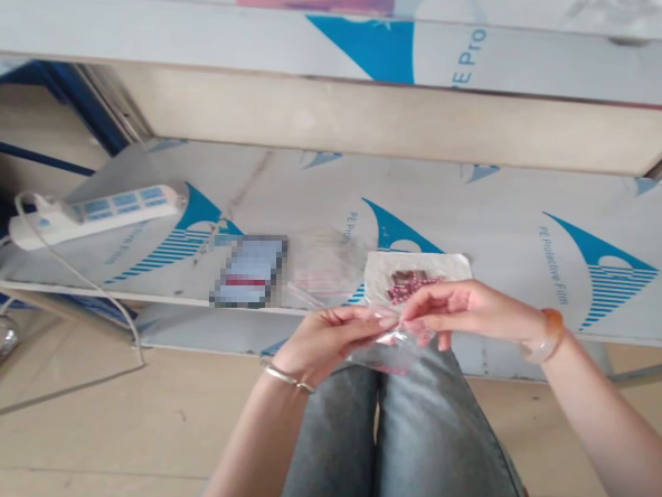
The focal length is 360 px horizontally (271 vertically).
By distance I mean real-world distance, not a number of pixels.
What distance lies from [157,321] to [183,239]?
1.436ft

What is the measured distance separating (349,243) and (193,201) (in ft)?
1.034

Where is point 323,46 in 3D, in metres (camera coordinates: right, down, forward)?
(-0.003, -0.122, 0.157)

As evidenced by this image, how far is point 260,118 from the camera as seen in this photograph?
768mm

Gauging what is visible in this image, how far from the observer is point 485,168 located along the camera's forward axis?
2.411 feet

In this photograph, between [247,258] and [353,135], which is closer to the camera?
[247,258]

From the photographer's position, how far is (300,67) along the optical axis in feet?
0.546

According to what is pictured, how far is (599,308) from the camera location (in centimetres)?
49.1

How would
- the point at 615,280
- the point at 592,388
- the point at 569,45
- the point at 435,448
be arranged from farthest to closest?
the point at 615,280 > the point at 435,448 > the point at 592,388 > the point at 569,45

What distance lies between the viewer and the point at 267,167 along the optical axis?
0.768m

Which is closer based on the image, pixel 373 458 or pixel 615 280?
pixel 373 458

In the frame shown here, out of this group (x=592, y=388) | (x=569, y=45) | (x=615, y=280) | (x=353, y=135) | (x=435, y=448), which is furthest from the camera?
(x=353, y=135)

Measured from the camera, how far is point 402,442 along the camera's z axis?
1.344 ft

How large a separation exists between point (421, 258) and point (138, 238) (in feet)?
1.539

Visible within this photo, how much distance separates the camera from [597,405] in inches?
10.14

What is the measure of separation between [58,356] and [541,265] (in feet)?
3.871

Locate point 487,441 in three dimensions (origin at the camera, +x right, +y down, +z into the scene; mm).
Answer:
(178, 287, 398)

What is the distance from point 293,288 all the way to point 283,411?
0.869 ft

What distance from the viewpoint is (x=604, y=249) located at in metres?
0.566

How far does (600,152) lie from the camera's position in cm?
66.2

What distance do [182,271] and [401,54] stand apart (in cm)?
52.6

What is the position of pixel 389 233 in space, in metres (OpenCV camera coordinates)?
(0.106, -0.036, 0.619)

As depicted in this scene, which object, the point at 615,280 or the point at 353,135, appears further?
the point at 353,135
